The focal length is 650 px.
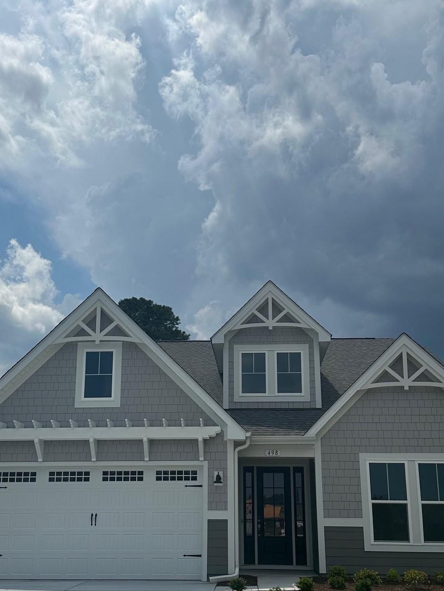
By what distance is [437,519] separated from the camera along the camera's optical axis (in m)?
14.5

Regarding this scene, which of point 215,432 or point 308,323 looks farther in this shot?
point 308,323

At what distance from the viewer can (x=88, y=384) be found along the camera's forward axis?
15684 mm

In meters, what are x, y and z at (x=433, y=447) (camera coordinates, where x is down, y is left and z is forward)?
(3.56, -4.89, 15.06)

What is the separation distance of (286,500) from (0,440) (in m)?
7.39

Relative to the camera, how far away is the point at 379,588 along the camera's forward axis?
1273 cm

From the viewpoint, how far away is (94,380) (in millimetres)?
15715

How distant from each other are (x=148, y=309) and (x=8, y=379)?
30.5 m

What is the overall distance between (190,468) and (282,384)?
3.73 meters

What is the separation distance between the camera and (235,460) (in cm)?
1481

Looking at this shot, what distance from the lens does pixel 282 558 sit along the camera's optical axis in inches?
644

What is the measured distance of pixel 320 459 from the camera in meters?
15.0

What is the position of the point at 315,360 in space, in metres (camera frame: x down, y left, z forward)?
(1.74, -2.47, 17.22)

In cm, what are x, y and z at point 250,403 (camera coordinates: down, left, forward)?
(285, -74, 1698)

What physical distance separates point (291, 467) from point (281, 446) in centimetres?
177

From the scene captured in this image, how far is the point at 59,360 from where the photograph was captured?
15.9m

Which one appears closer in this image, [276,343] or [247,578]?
[247,578]

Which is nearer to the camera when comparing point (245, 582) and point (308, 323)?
point (245, 582)

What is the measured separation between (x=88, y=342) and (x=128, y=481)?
3.58 meters

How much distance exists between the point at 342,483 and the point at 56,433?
671 centimetres

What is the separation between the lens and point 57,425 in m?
15.2
